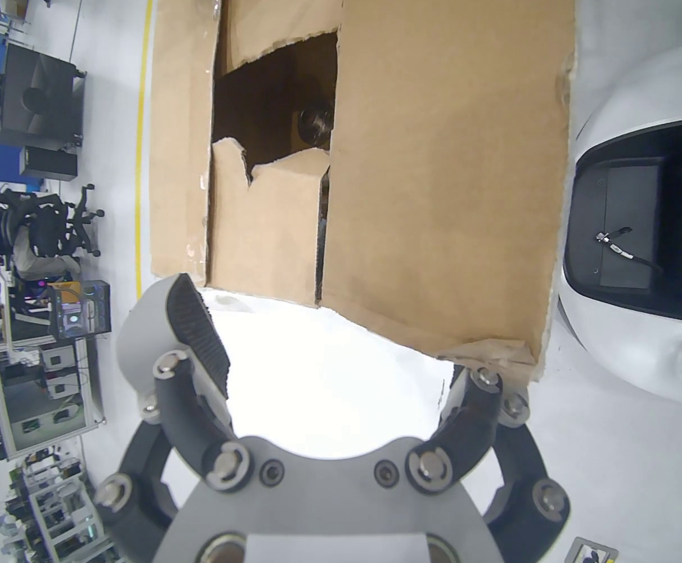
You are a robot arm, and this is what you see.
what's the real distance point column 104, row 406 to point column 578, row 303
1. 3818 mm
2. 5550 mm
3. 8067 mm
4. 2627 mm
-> 1. 3818 mm
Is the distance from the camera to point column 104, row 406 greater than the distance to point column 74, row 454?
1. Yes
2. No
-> 2. No
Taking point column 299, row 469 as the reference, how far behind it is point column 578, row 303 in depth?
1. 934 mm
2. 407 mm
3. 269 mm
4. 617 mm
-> 2. 407 mm
